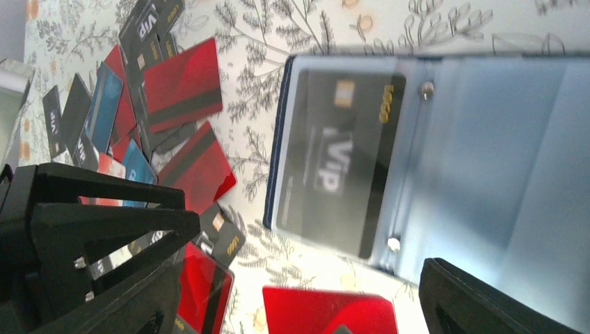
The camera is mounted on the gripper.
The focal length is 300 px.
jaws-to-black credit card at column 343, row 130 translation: Right: 1.9 centimeters, then up: 2.7 centimeters, then forward: 6.6 centimeters.
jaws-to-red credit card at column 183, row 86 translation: Left: 9.3 centimeters, then up: 3.1 centimeters, then forward: 16.0 centimeters.
